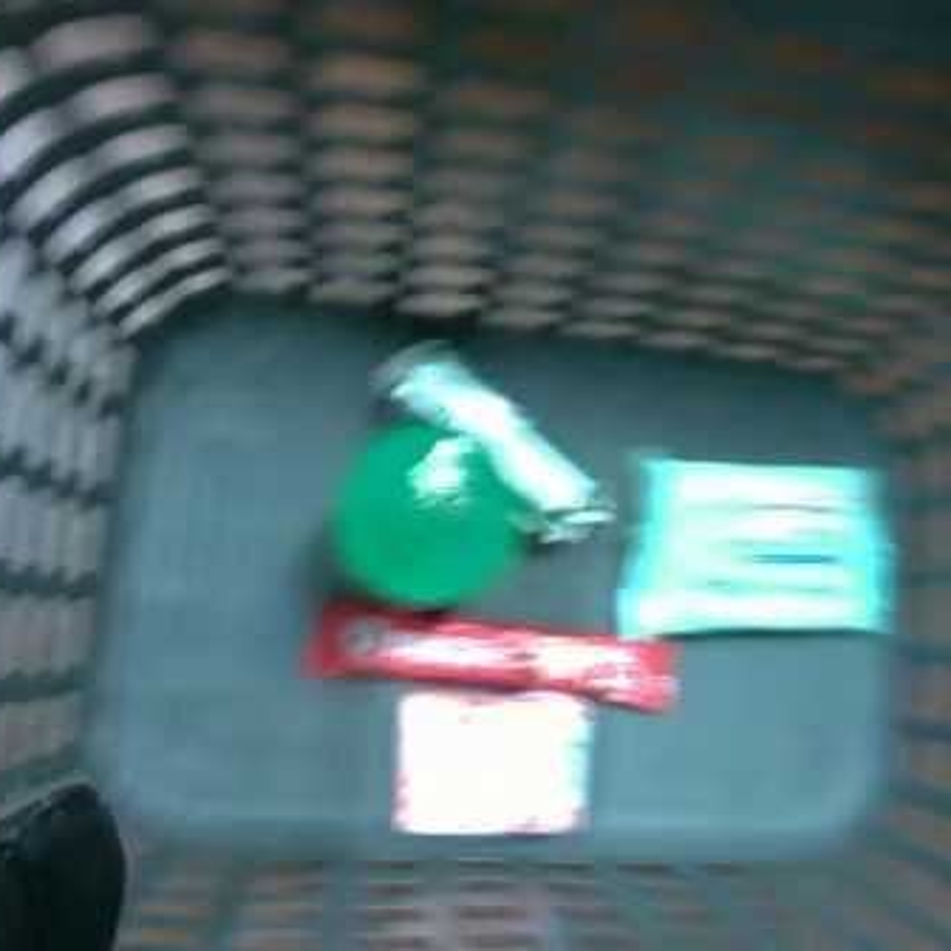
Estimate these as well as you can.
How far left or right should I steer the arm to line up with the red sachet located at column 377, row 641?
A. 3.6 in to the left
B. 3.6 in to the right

A. 3.6 in to the left

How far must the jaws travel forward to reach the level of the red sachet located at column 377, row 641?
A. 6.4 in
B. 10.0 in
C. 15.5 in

B. 10.0 in

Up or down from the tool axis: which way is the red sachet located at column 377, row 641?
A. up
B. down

B. down

